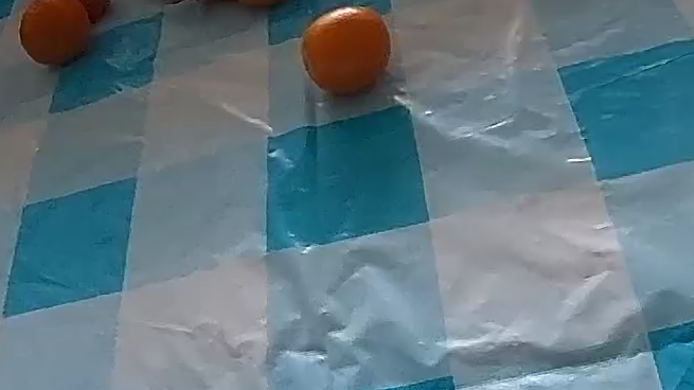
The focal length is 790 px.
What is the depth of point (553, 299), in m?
0.226
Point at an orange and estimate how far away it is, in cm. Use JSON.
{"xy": [349, 46], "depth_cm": 28.3}
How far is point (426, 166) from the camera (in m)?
0.268
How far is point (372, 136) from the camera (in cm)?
28.4
